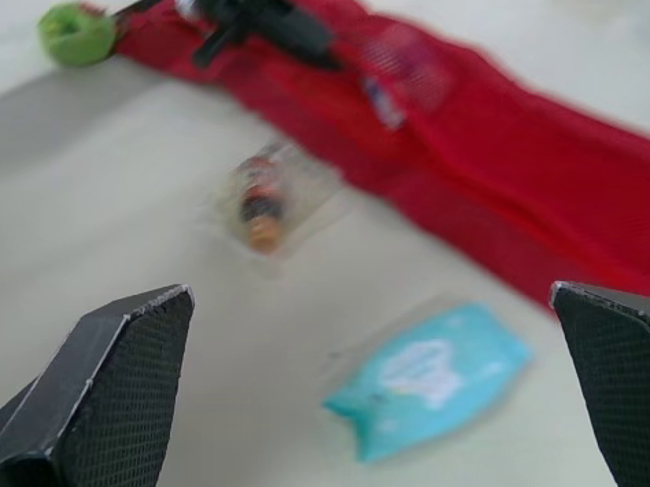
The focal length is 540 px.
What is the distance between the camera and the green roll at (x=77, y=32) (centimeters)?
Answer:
around 40.8 cm
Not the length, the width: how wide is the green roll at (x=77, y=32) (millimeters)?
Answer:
around 58 mm
